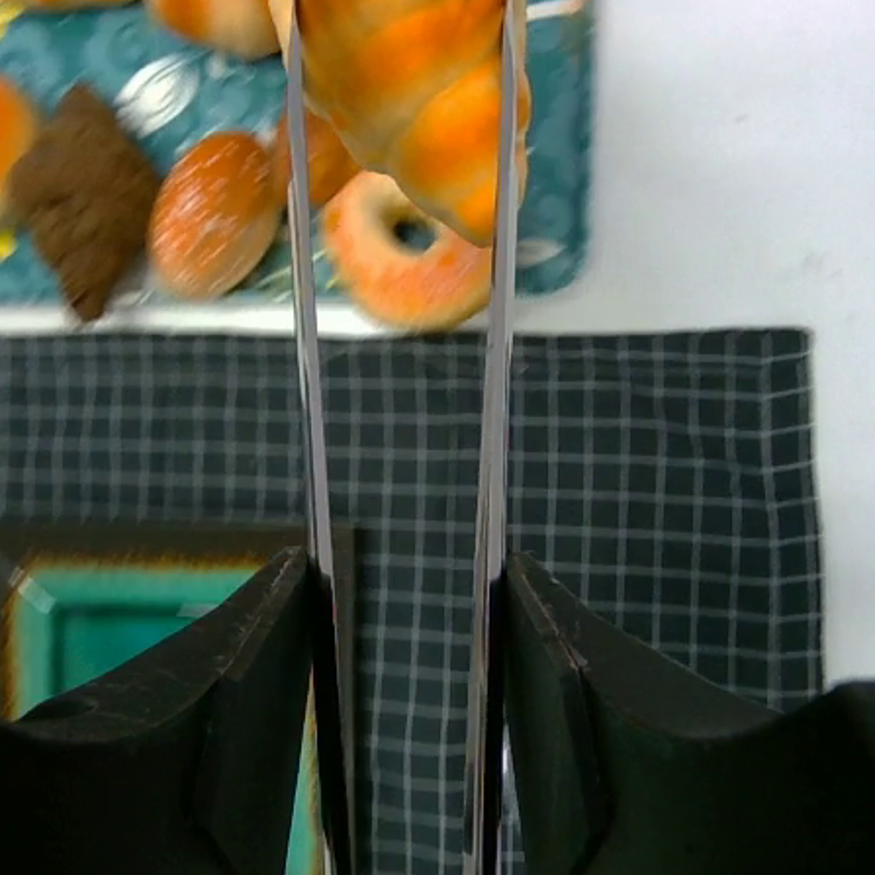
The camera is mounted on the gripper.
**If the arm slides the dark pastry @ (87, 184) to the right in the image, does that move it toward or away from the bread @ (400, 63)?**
Toward.

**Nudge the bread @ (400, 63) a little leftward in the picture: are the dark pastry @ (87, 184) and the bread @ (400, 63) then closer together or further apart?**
Closer together.

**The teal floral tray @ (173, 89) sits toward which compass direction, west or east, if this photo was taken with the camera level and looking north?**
West.

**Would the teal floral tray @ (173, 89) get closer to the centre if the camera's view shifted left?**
Yes.

